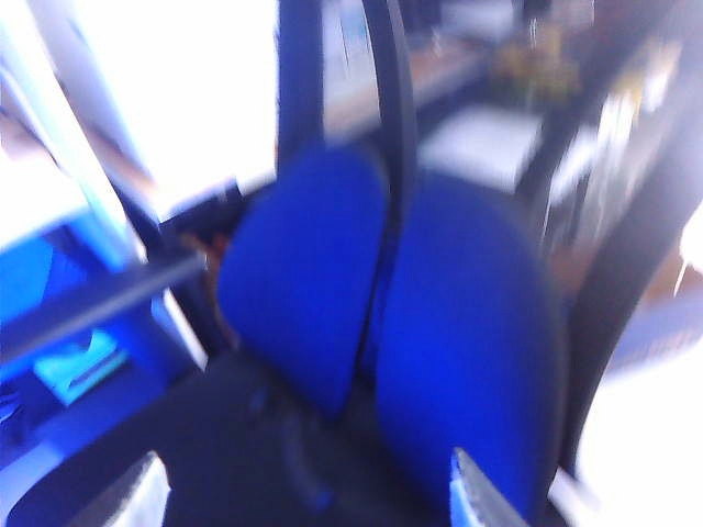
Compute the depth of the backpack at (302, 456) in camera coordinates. 59.2 cm
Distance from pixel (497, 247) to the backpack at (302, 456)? 39.3 cm
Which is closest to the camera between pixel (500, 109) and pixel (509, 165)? pixel (509, 165)
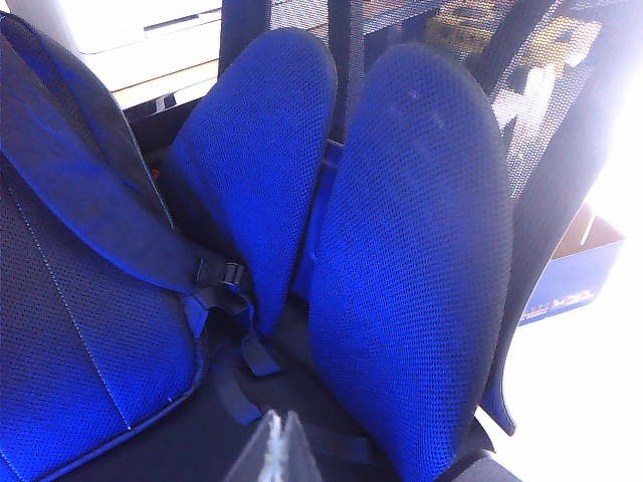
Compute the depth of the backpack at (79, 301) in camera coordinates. 43.3 cm
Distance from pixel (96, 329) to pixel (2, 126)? 19.7 cm
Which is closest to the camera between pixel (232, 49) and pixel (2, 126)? pixel (2, 126)
